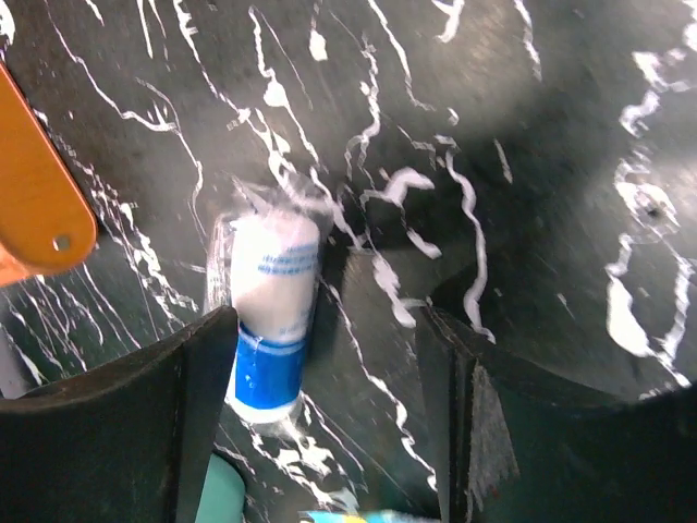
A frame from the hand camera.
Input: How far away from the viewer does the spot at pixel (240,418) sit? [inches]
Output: around 9.1 inches
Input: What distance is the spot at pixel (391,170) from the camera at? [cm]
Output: around 13.3 centimeters
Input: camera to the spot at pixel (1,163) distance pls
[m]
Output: around 0.170 meters
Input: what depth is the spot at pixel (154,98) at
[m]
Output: around 0.156 meters
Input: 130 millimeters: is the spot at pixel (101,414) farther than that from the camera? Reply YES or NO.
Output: NO
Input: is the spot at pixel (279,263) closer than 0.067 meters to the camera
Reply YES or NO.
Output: NO
